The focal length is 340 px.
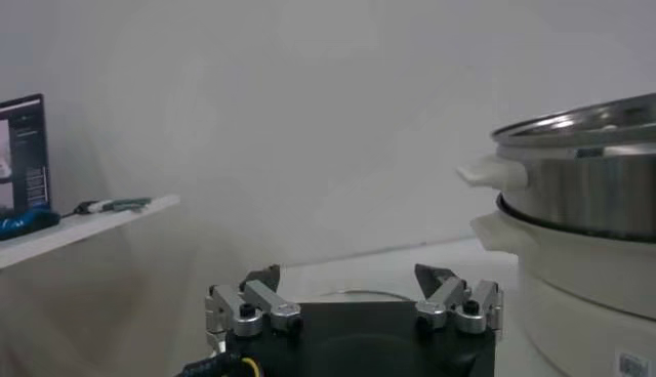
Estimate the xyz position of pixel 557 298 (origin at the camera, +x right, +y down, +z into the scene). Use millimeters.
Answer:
(182, 86, 269)

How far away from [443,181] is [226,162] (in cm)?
44.7

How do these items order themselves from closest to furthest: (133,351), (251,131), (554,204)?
(554,204) → (251,131) → (133,351)

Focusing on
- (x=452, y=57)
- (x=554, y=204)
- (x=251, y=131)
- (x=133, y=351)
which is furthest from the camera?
(x=133, y=351)

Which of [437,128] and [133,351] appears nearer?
[437,128]

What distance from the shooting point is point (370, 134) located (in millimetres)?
662

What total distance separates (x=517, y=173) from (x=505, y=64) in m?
0.43

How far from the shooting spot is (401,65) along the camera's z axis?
0.63 m

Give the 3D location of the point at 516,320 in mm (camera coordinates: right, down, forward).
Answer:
(212, 147, 383)

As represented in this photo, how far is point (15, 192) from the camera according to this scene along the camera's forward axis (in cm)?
65.8

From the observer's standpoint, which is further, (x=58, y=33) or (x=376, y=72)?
(x=58, y=33)

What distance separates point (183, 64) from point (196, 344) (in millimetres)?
636

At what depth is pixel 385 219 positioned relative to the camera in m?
0.69

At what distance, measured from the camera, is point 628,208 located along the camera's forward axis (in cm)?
20.4

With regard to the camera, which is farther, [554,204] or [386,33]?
[386,33]

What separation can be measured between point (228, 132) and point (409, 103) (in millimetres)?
372

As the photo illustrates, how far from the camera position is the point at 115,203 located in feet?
1.84

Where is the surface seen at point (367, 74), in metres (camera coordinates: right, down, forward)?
(0.069, -0.224, 0.642)

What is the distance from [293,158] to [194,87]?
0.25 meters

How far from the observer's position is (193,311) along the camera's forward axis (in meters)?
0.78

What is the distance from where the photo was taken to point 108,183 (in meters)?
0.76

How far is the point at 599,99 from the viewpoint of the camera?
0.59 metres

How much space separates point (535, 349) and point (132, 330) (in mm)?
860
